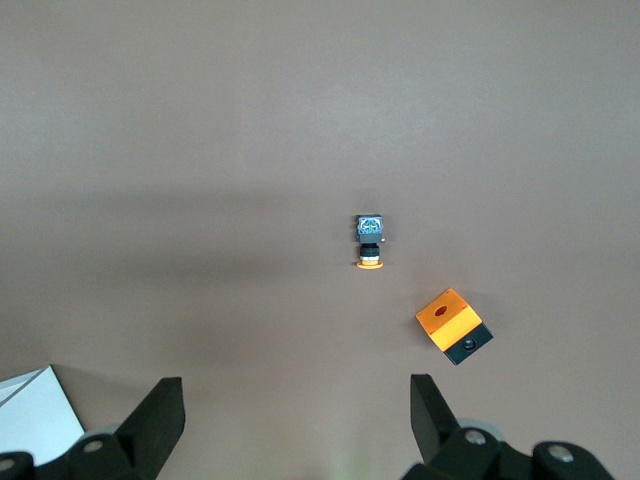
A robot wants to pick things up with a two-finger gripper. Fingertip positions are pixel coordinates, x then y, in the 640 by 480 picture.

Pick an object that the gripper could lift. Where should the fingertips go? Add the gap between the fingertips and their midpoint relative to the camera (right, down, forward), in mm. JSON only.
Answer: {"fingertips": [[430, 346], [479, 309]], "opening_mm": 90, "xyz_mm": [197, 128, 574]}

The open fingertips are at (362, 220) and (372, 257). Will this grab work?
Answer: No

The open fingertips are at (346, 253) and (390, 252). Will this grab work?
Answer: Yes

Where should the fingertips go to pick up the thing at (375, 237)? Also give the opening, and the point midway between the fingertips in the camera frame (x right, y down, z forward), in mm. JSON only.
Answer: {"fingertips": [[350, 239], [385, 238]], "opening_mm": 53, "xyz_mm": [68, -3, 578]}

